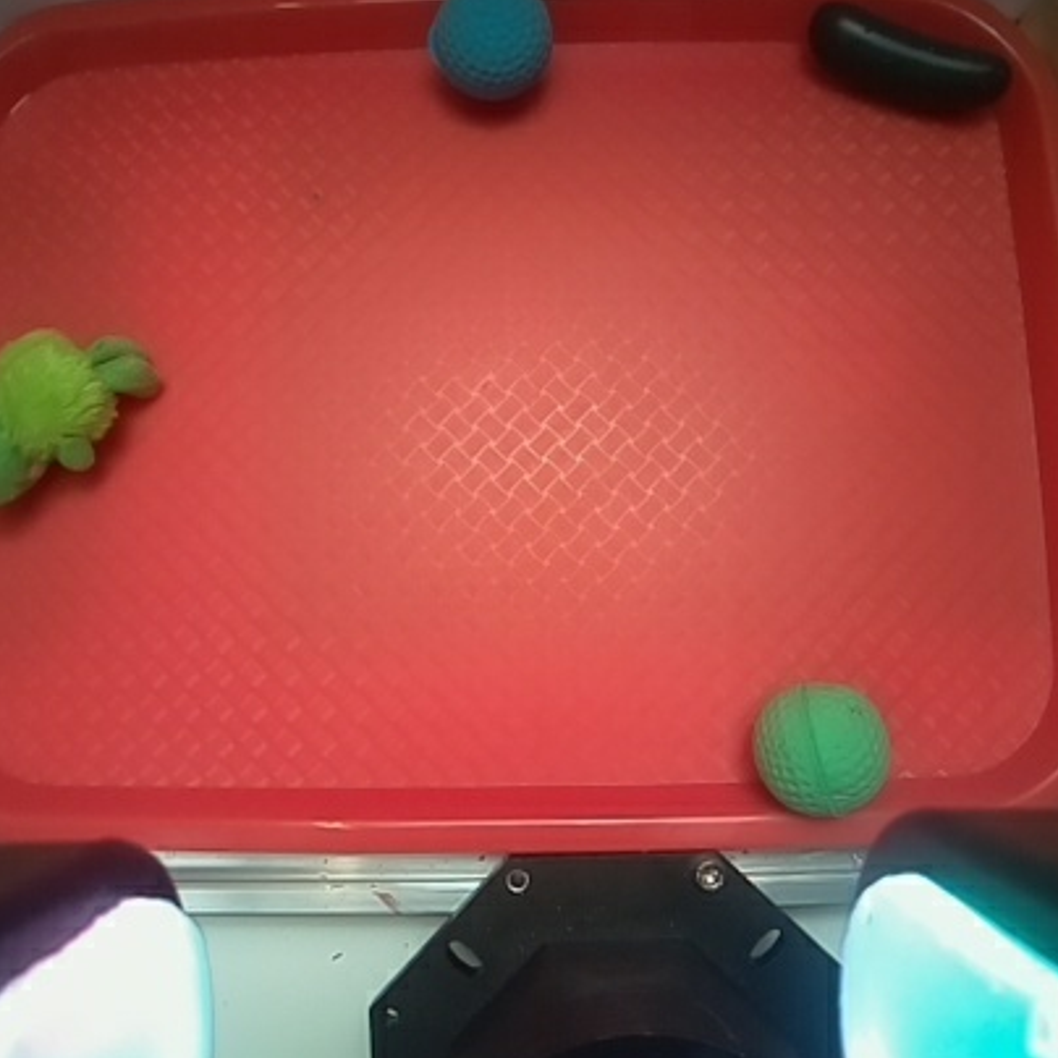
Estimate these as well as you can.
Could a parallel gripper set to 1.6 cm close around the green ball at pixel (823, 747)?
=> No.
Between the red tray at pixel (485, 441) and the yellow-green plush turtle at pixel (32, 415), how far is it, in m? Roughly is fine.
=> 0.15 m.
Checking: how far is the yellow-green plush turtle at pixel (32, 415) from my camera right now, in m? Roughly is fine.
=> 0.28 m.
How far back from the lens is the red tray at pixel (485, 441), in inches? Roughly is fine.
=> 12 in.
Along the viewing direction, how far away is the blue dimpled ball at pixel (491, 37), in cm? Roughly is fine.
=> 29 cm.
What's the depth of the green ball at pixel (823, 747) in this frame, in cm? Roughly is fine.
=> 26 cm.
